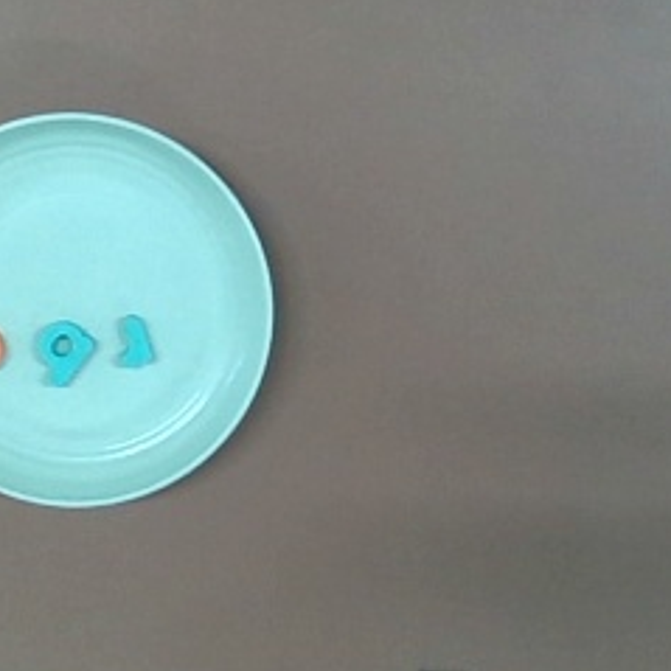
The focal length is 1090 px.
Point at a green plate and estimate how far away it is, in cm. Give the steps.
Position in the image: (85, 203)
Edges: (74, 113), (74, 506)
Span in the image = 506 - 113 = 393 px
Actual span ~ 20.1 cm
Depth = focal length * actual span / span in the image = 1090 * 20.1 / 393 = 55.7 cm
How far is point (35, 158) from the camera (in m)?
0.546
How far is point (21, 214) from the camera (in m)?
0.554
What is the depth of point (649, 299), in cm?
55.9
